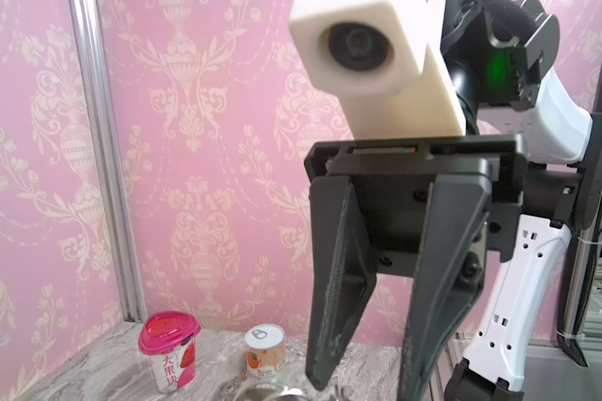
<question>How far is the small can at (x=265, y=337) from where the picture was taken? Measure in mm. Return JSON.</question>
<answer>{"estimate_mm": 627}</answer>
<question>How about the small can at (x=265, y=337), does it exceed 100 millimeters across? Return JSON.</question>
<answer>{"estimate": false}</answer>
